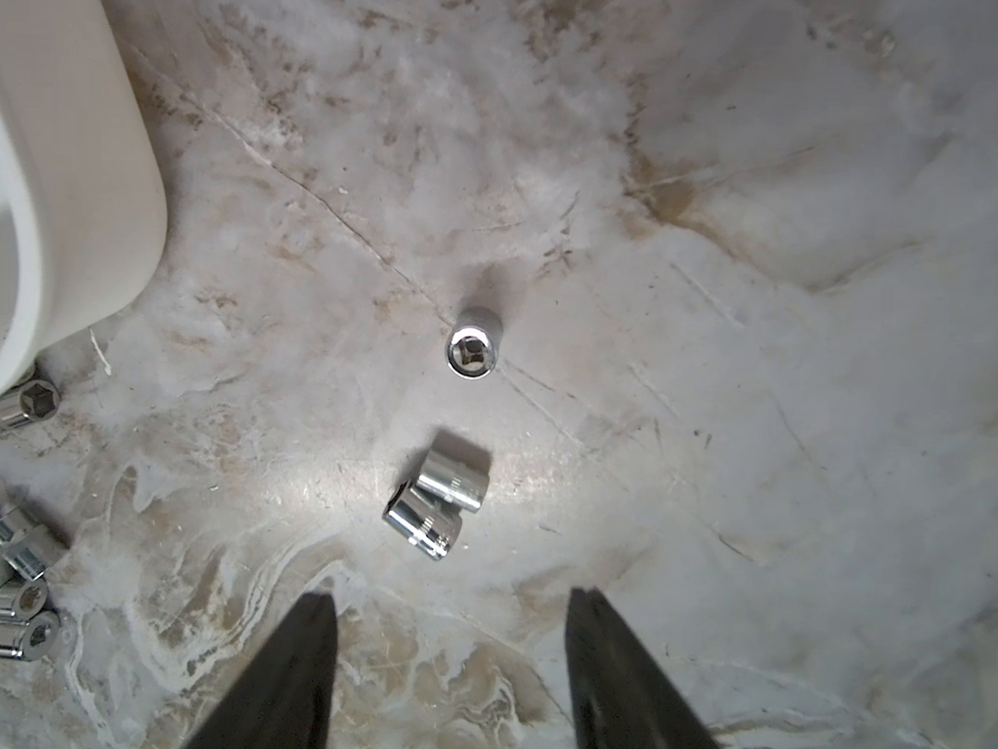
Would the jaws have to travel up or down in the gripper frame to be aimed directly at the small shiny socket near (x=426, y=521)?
down
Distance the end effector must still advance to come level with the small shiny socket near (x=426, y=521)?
72 millimetres
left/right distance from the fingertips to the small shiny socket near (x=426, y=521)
left by 11 millimetres
